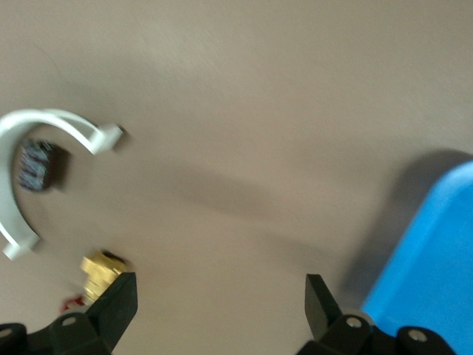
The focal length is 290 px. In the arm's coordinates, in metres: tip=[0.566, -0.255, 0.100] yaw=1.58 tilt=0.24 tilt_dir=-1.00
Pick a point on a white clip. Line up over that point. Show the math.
White clip: pixel (28, 120)
Spot straight below the gripper: (250, 223)
Error right in the picture ≈ -0.213 m
Error up in the picture ≈ 0.098 m
Picture right, in the arm's axes = (cos(yaw), sin(yaw)) = (cos(1.58), sin(1.58)) = (-0.009, 1.000)
Picture up, in the arm's axes = (-sin(yaw), cos(yaw)) = (-1.000, -0.009)
Move = error right * picture right + error up * picture up = -0.213 * (-0.009, 1.000) + 0.098 * (-1.000, -0.009) = (-0.096, -0.214) m
New position = tip + move = (0.566, -0.255) + (-0.096, -0.214) = (0.470, -0.469) m
Length of the move = sqrt((-0.096)^2 + (-0.214)^2) = 0.235 m
Lined up before moving (within 0.02 m)? 0.235 >= 0.02, so no
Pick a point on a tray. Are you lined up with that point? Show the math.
Tray: pixel (435, 274)
Spot straight below the gripper: (250, 223)
Error right in the picture ≈ 0.158 m
Error up in the picture ≈ -0.036 m
Picture right, in the arm's axes = (cos(yaw), sin(yaw)) = (cos(1.58), sin(1.58)) = (-0.009, 1.000)
Picture up, in the arm's axes = (-sin(yaw), cos(yaw)) = (-1.000, -0.009)
Move = error right * picture right + error up * picture up = 0.158 * (-0.009, 1.000) + (-0.036) * (-1.000, -0.009) = (0.035, 0.158) m
New position = tip + move = (0.566, -0.255) + (0.035, 0.158) = (0.601, -0.097) m
Length of the move = sqrt(0.035^2 + 0.158^2) = 0.162 m
Lined up (within 0.02 m)? 0.162 >= 0.02, so no
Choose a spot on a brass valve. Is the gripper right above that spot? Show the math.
Brass valve: pixel (102, 270)
Spot straight below the gripper: (250, 223)
Error right in the picture ≈ -0.150 m
Error up in the picture ≈ -0.052 m
Picture right, in the arm's axes = (cos(yaw), sin(yaw)) = (cos(1.58), sin(1.58)) = (-0.009, 1.000)
Picture up, in the arm's axes = (-sin(yaw), cos(yaw)) = (-1.000, -0.009)
Move = error right * picture right + error up * picture up = -0.150 * (-0.009, 1.000) + (-0.052) * (-1.000, -0.009) = (0.053, -0.150) m
New position = tip + move = (0.566, -0.255) + (0.053, -0.150) = (0.619, -0.405) m
Length of the move = sqrt(0.053^2 + (-0.150)^2) = 0.159 m
Lined up (within 0.02 m)? 0.159 >= 0.02, so no
